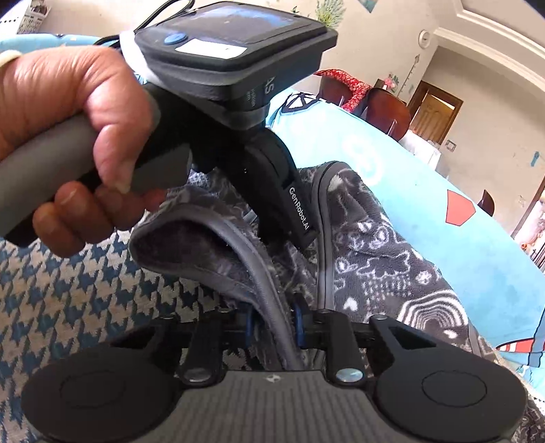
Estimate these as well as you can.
What's the z-distance of the garment at (x=375, y=240) from the camera? Roughly is fine.

I'd say 7 inches.

What's the distance from my viewpoint to the spot at pixel (x=332, y=190)? Roughly is fine.

About 8 inches from the camera.

The spot at pixel (x=419, y=79) or the spot at pixel (x=205, y=354): which one is farther away from the camera?

It would be the spot at pixel (x=419, y=79).

What is the distance between the camera and the spot at pixel (x=349, y=125)? Roughly is fine.

Roughly 16 inches from the viewpoint.

Need depth of the spot at pixel (x=302, y=160) from the camera. Roughly is fine.

It's 16 inches away.

